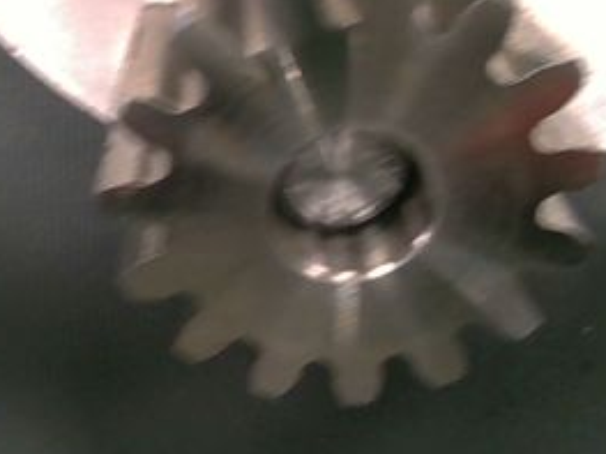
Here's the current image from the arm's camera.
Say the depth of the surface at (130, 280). 9.6cm
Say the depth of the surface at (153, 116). 8.6cm
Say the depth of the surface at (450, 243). 9.7cm
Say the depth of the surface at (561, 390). 16.0cm
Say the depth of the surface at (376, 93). 8.8cm
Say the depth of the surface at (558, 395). 16.0cm
